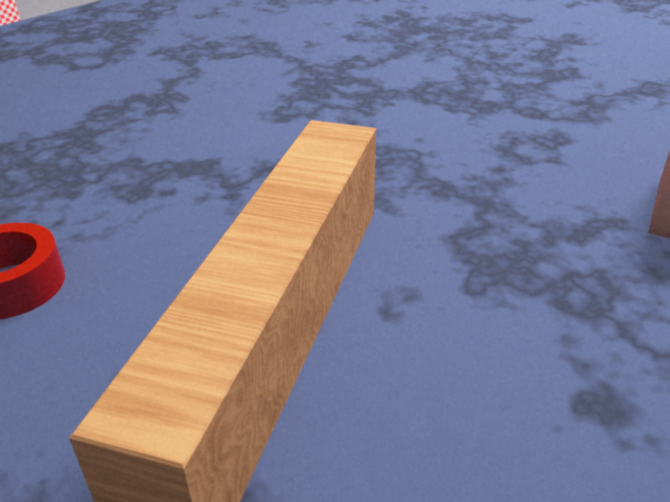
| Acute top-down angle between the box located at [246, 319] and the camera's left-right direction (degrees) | 73 |
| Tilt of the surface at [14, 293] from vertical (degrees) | 0 |
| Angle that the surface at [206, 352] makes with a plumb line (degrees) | 90 |
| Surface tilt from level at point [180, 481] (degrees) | 90 |
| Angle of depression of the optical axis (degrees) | 36 |
